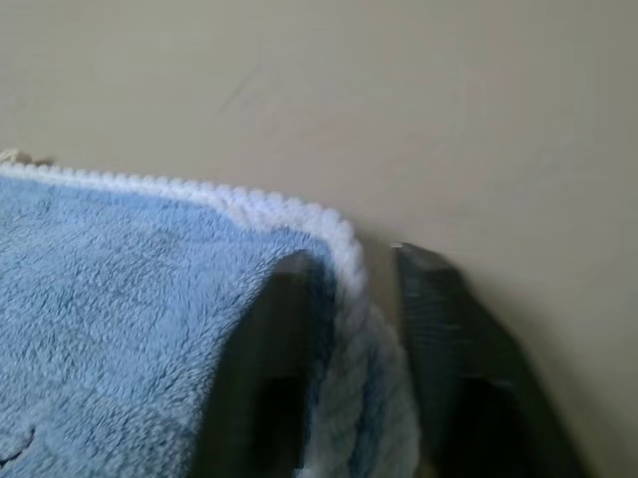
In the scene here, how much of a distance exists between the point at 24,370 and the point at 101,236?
41 mm

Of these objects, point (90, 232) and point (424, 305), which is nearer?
point (424, 305)

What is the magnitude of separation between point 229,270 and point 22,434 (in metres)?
0.06

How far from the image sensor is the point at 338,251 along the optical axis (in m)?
0.10

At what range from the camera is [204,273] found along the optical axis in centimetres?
10.4

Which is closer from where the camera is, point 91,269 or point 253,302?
point 253,302

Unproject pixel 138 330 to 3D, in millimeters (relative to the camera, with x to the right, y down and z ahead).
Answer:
(-44, 23, 98)

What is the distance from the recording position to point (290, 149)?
13.4cm

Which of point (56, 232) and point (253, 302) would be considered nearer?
point (253, 302)

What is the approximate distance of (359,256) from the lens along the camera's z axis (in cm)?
9.4

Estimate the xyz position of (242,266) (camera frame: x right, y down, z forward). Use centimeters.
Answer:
(-1.8, 0.7, 10.2)

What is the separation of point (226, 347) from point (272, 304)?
0.036 feet

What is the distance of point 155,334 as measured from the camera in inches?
3.80

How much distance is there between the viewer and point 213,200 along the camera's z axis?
0.11 meters

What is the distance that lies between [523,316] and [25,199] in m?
0.16

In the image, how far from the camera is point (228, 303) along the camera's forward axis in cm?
9.7

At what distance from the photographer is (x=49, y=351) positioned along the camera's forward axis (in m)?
0.10

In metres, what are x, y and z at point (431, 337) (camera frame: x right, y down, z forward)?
(0.021, 0.017, 0.070)

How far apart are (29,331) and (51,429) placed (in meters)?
0.03

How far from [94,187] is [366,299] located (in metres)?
0.10

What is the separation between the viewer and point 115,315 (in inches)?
3.98
